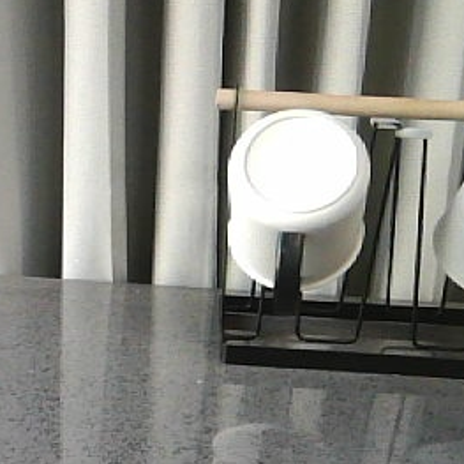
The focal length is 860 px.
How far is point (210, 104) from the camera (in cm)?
70.7
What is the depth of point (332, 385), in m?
0.548
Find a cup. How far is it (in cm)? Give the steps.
Pixel: (299, 164)
Edge pixels: (230, 200), (364, 200)
Apparent span = 364 - 230 = 134 px
Actual span: about 8.0 cm
Distance from the camera = focal length * actual span / apparent span = 860 * 8.0 / 134 = 51.3 cm
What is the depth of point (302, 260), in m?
0.528
